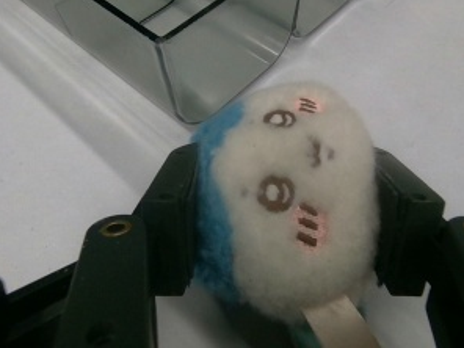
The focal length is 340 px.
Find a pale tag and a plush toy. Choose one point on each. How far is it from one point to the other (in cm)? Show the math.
Pale tag: at (337, 322), depth ≈ 6.4 cm
Plush toy: at (289, 228), depth ≈ 7.1 cm
Difference across the image ≈ 1.9 cm
Depth difference = 7.1 - 6.4 = 0.7 cm
Total distance = sqrt(difference across the image^2 + depth difference^2) = sqrt(1.9^2 + 0.7^2) = 2.0 cm
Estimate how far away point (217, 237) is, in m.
0.08
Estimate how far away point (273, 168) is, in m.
0.08
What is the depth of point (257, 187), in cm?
7.5
